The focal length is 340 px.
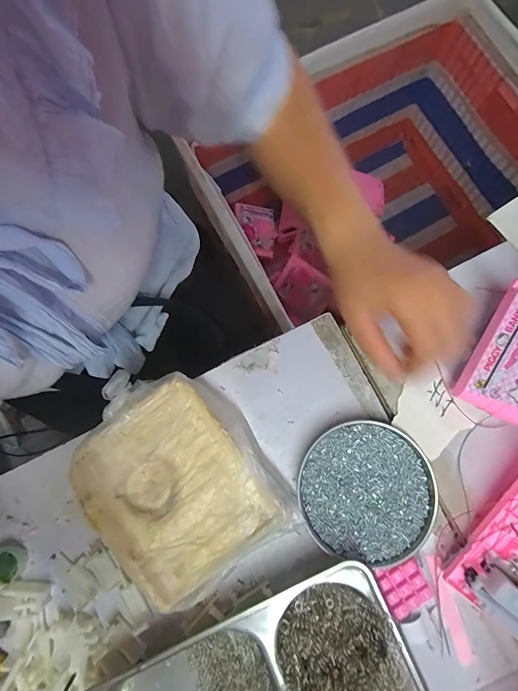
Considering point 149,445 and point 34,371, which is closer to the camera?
point 34,371

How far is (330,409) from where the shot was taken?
375 mm

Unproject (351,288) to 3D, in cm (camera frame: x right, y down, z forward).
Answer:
(7.0, -4.3, 25.8)

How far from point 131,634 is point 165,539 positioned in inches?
4.03

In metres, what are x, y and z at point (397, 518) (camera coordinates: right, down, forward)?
(0.139, 0.174, 0.341)

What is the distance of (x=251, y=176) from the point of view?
1029 mm

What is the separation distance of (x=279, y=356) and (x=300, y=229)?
0.737 m

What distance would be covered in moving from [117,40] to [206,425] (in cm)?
30.4

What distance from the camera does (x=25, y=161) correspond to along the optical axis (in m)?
0.193

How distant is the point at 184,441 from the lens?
34.7cm

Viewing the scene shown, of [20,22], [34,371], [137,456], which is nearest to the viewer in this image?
[20,22]

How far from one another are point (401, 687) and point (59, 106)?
1.614 feet

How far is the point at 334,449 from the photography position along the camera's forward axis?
0.356 metres

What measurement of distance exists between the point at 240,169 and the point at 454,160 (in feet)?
2.231

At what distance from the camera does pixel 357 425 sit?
353 millimetres

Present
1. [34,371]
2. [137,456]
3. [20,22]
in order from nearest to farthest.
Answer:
[20,22], [34,371], [137,456]

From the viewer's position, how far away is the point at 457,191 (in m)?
1.113

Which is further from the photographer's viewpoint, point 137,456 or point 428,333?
point 137,456

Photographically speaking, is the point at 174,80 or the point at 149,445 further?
the point at 149,445

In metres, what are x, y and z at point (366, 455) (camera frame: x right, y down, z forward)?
(0.113, 0.114, 0.354)

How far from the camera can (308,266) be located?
950 mm

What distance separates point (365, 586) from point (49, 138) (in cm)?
41.6

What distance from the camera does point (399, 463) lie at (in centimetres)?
35.2
